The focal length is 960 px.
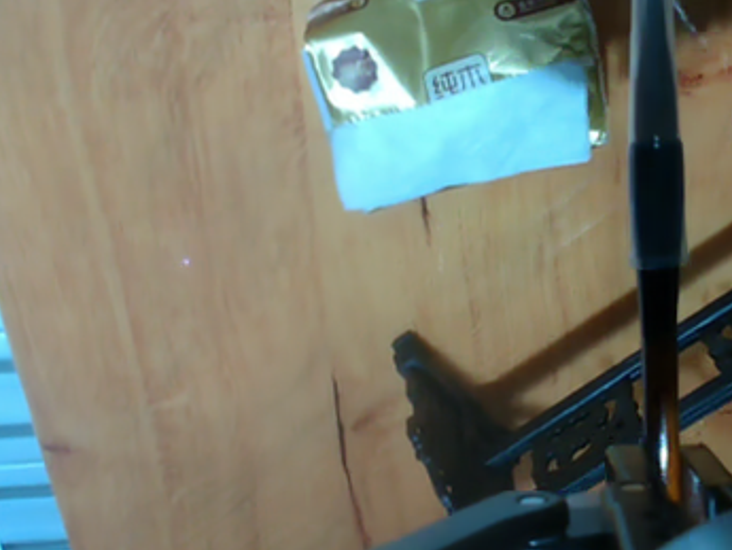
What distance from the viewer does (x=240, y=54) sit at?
1.513 feet

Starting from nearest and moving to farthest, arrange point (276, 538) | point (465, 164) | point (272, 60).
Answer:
point (465, 164)
point (272, 60)
point (276, 538)

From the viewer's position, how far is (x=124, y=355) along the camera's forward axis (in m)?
0.551

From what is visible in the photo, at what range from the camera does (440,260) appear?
20.33 inches

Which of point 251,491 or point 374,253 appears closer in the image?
point 374,253

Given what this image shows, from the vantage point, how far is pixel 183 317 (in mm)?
537

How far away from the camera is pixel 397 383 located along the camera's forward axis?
559 mm

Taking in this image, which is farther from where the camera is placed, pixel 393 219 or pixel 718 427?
pixel 718 427

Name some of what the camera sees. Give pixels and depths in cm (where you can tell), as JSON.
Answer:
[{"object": "brush", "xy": [658, 181]}, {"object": "worktop", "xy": [147, 287], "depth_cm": 52.8}]

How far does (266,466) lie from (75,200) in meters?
0.194

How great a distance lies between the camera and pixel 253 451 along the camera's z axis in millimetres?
584

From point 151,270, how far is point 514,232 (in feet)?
0.626

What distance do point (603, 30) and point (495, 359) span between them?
0.199 meters

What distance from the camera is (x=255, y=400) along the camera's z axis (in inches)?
22.27

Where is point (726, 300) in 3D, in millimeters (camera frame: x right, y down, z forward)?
(172, 13, 443)

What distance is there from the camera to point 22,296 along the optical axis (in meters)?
0.533

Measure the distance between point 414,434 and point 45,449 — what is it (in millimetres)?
231

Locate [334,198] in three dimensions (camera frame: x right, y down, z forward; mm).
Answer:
(-16, -39, 498)
